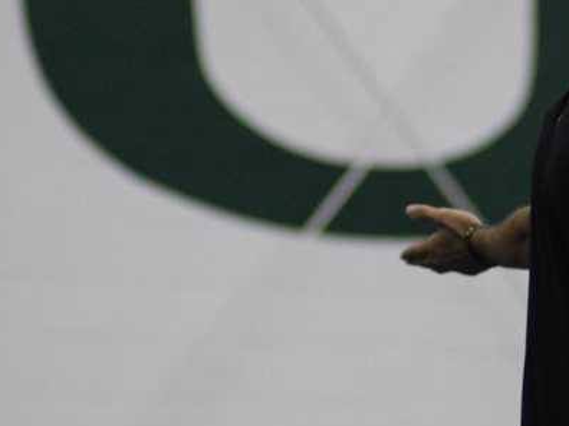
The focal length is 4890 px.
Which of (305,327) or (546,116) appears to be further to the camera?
(305,327)

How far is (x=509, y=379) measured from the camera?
16.2m

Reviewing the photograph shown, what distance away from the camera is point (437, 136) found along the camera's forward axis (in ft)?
52.4

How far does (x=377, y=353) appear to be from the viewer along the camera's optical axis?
15639 millimetres

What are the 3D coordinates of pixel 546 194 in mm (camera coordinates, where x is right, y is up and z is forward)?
(344, 25, 6411)

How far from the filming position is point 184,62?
595 inches

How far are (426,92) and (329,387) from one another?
44.9 inches

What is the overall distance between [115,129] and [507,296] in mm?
1879

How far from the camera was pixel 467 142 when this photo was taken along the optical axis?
1608cm

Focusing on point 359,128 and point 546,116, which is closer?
point 546,116

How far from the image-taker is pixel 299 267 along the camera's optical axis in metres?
15.5

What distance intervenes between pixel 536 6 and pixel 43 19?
245cm

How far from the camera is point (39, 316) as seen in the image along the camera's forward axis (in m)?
14.4

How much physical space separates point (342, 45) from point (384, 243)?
0.66 m

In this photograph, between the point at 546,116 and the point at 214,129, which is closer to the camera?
the point at 546,116

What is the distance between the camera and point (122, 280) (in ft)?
48.4

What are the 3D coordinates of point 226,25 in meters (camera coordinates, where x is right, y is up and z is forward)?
(-0.18, 0.59, 15.26)

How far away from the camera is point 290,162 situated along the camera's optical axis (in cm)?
1551

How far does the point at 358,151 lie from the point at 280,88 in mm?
414

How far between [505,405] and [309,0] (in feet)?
5.18

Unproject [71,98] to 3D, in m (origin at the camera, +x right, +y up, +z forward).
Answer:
(-0.64, 0.34, 14.69)
